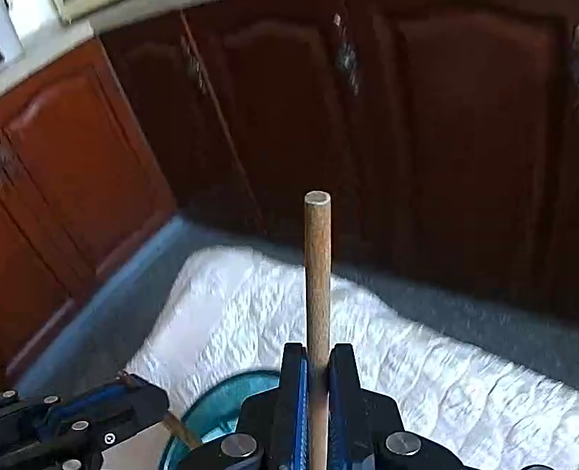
Query: checking depth order, the cup at (218, 411) or pixel (446, 41) nearer the camera?
[A] pixel (446, 41)
[B] the cup at (218, 411)
Result: B
Query: checking depth order, pixel (72, 87) or pixel (270, 89) nearer the camera?
[A] pixel (72, 87)
[B] pixel (270, 89)
Result: B
Query: checking depth order, pixel (270, 431) or pixel (417, 212) nearer the camera?
[A] pixel (270, 431)
[B] pixel (417, 212)
Result: A
Query: checking depth order, pixel (476, 354) or pixel (577, 105) nearer the camera?
[A] pixel (577, 105)
[B] pixel (476, 354)
Result: B
